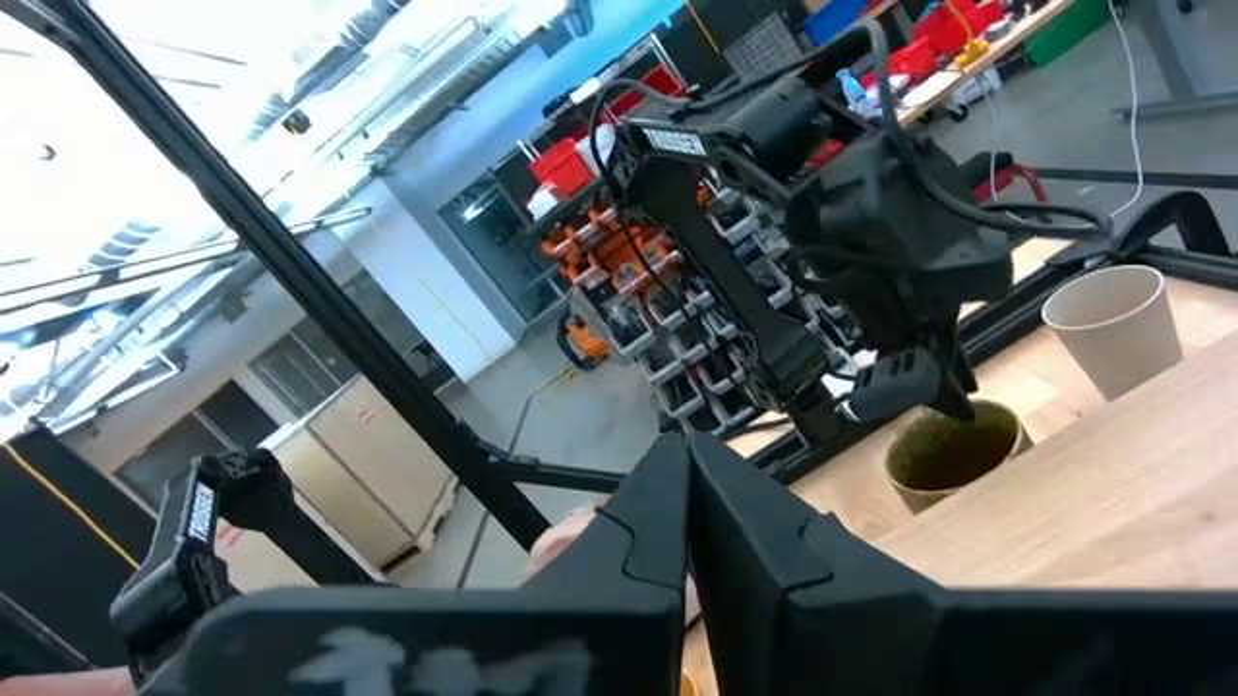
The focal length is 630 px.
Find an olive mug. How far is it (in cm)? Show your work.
Location: (952, 449)
Endpoints: (891, 480), (1011, 410)
Apparent size = √((1011 − 891)² + (480 − 410)²) = 139 px
Real size ≈ 10.1 cm
Distance = focal length × real size ÷ apparent size = 630 × 10.1 ÷ 139 = 45.8 cm
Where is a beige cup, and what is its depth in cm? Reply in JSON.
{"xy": [1119, 323], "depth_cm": 47.9}
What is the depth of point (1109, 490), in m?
0.316
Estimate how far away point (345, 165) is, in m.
4.889
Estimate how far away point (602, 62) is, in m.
4.782
